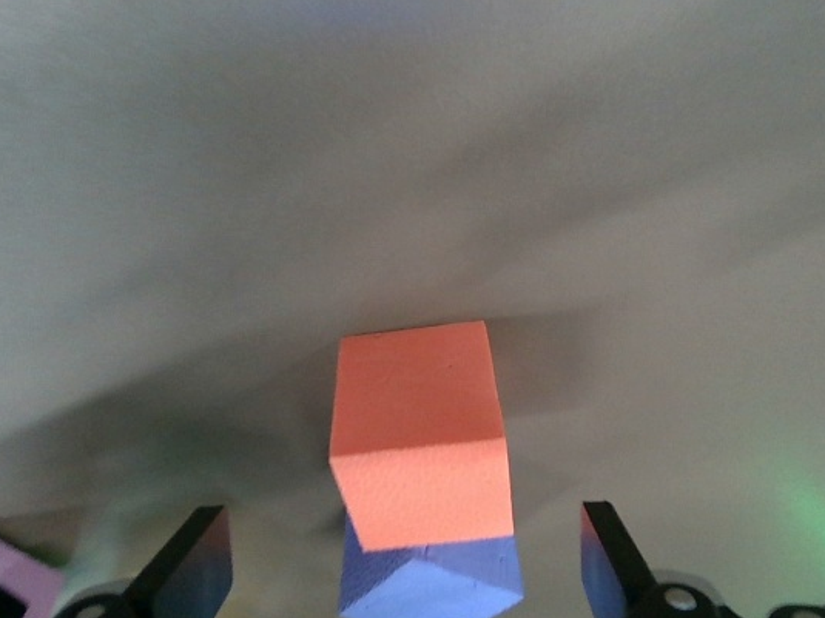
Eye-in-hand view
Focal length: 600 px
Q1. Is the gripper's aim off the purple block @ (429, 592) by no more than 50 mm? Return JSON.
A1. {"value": false}

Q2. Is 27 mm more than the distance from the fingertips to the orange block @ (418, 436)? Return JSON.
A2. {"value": false}

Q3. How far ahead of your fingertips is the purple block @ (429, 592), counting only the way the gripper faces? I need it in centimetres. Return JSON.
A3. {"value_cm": 8.4}

